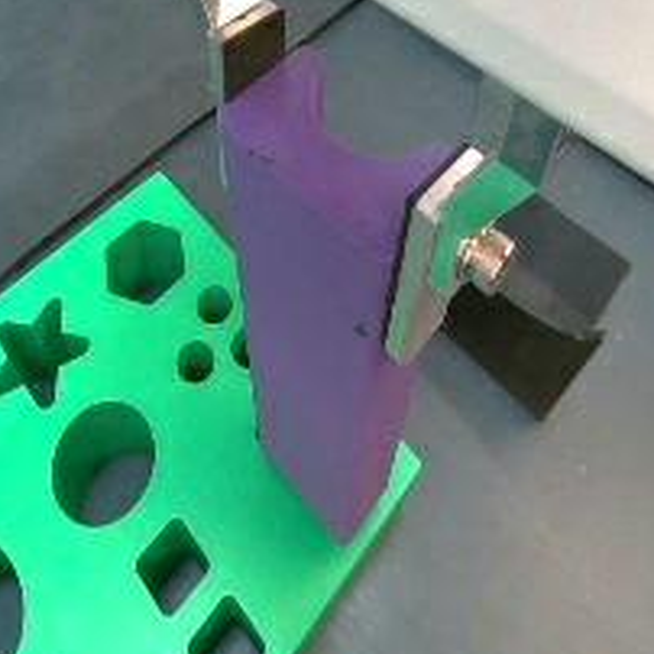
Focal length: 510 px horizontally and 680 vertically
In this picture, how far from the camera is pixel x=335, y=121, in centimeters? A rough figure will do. It's roughly 46 cm from the lens.
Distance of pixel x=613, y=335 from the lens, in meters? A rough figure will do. Somewhere near 0.38 m.
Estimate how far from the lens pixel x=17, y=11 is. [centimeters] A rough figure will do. Close to 34 cm.
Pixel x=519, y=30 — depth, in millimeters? It's about 68 mm away.
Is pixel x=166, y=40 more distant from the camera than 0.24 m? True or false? true
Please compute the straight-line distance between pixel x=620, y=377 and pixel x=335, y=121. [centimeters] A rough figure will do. Roughly 27 cm.
